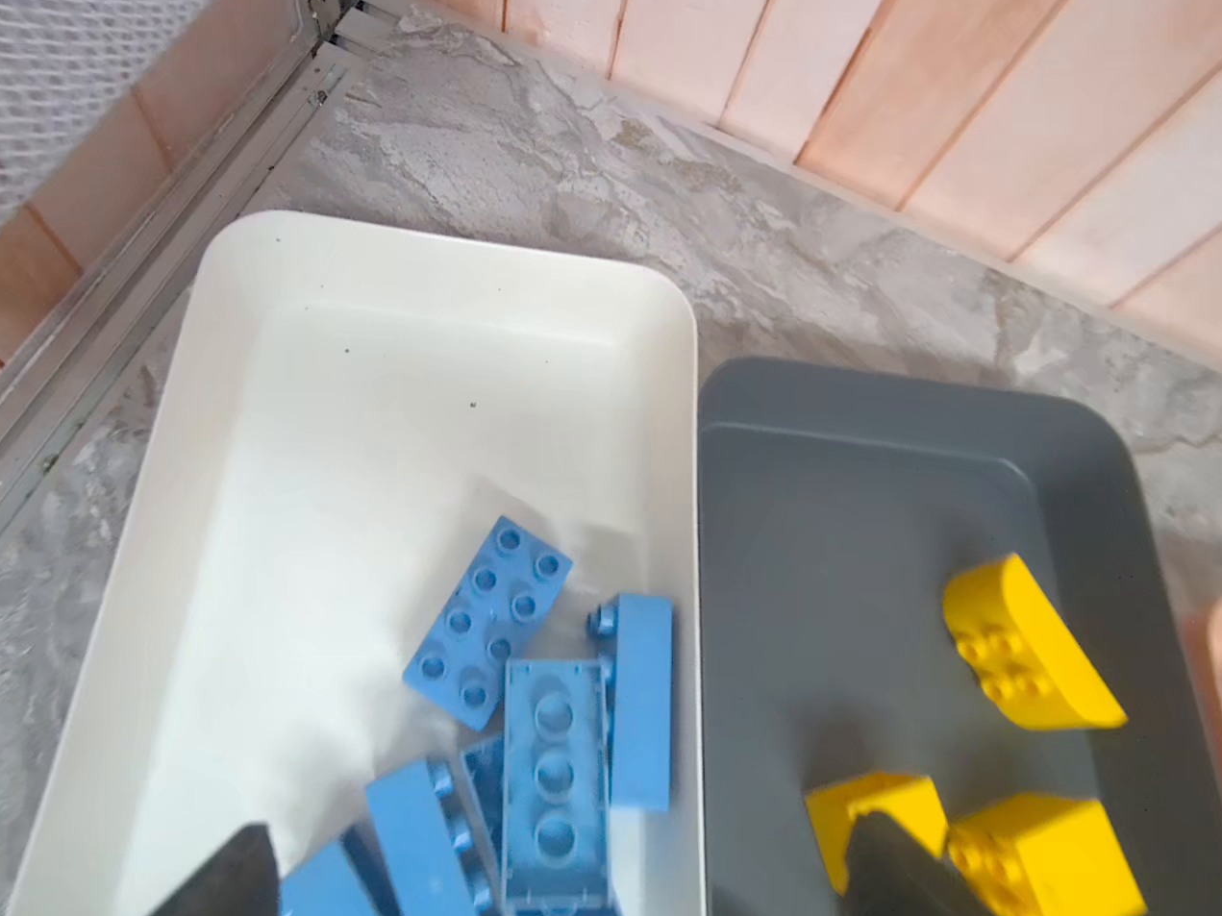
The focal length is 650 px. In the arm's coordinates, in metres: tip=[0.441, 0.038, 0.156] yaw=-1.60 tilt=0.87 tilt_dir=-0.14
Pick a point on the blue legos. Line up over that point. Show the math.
Blue legos: pixel (555, 779)
Spot straight below the gripper: (505, 816)
Offset right in the picture ≈ 0.015 m
Offset up in the picture ≈ 0.009 m
Picture right, in the arm's axes = (cos(yaw), sin(yaw)) = (cos(-1.60), sin(-1.60)) = (-0.029, -1.000)
Picture up, in the arm's axes = (-sin(yaw), cos(yaw)) = (1.000, -0.029)
Move = offset right × picture right + offset up × picture up = 0.015 × (-0.029, -1.000) + 0.009 × (1.000, -0.029) = (0.009, -0.015) m
New position = tip + move = (0.441, 0.038) + (0.009, -0.015) = (0.450, 0.023) m
Length of the move = √(0.009² + (-0.015)²) = 0.017 m
Lined up to begin with (within 0.02 m)? 0.017 < 0.02, so yes
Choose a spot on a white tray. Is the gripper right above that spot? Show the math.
White tray: pixel (358, 309)
Spot straight below the gripper: (505, 816)
Offset right in the picture ≈ -0.066 m
Offset up in the picture ≈ 0.180 m
Picture right, in the arm's axes = (cos(yaw), sin(yaw)) = (cos(-1.60), sin(-1.60)) = (-0.029, -1.000)
Picture up, in the arm's axes = (-sin(yaw), cos(yaw)) = (1.000, -0.029)
Move = offset right × picture right + offset up × picture up = -0.066 × (-0.029, -1.000) + 0.180 × (1.000, -0.029) = (0.182, 0.061) m
New position = tip + move = (0.441, 0.038) + (0.182, 0.061) = (0.623, 0.099) m
Length of the move = √(0.182² + 0.061²) = 0.192 m
Lined up (within 0.02 m)? 0.192 ≥ 0.02, so no
